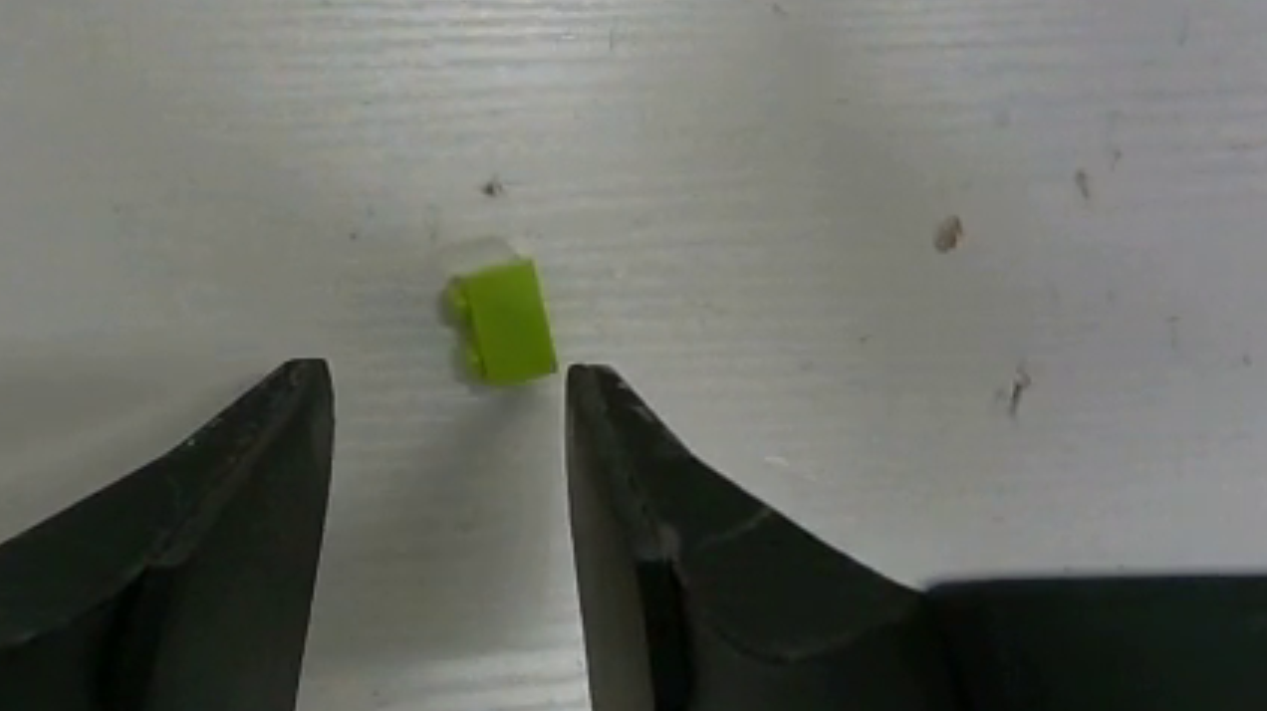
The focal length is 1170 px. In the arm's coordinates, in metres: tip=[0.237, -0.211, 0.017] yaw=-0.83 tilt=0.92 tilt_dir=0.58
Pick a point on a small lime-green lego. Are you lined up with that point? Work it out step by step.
Small lime-green lego: pixel (497, 309)
Spot straight below the gripper: (449, 378)
Offset right in the picture ≈ 0.005 m
Offset up in the picture ≈ 0.009 m
Picture right, in the arm's axes = (cos(yaw), sin(yaw)) = (cos(-0.83), sin(-0.83)) = (0.675, -0.738)
Picture up, in the arm's axes = (-sin(yaw), cos(yaw)) = (0.738, 0.675)
Move = offset right × picture right + offset up × picture up = 0.005 × (0.675, -0.738) + 0.009 × (0.738, 0.675) = (0.010, 0.002) m
New position = tip + move = (0.237, -0.211) + (0.010, 0.002) = (0.247, -0.209) m
Distance to move = √(0.010² + 0.002²) = 0.010 m
Lined up (within 0.02 m)? 0.010 < 0.02, so yes
